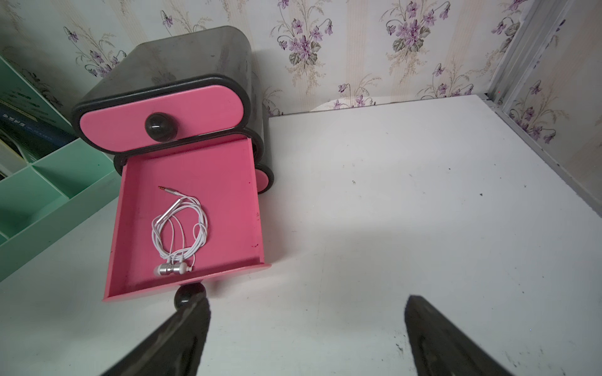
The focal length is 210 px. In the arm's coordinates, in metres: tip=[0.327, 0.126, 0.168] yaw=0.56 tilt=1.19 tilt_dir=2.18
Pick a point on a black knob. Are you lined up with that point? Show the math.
Black knob: pixel (160, 124)
Going straight down, the gripper lands at: (323, 352)
Error right in the image ~ -0.157 m
Error up in the image ~ 0.171 m
Image right, in the arm's axes = (cos(yaw), sin(yaw)) = (cos(0.56), sin(0.56)) = (0.847, 0.531)
Image up, in the arm's axes = (-sin(yaw), cos(yaw)) = (-0.531, 0.847)
Move = error right * image right + error up * image up = -0.157 * (0.847, 0.531) + 0.171 * (-0.531, 0.847) = (-0.224, 0.061) m
Target = tip + move = (0.327, 0.126) + (-0.224, 0.061) = (0.103, 0.187) m
Distance to move = sqrt((-0.224)**2 + 0.061**2) = 0.232 m
Lined up (within 0.02 m)? 0.232 >= 0.02, so no
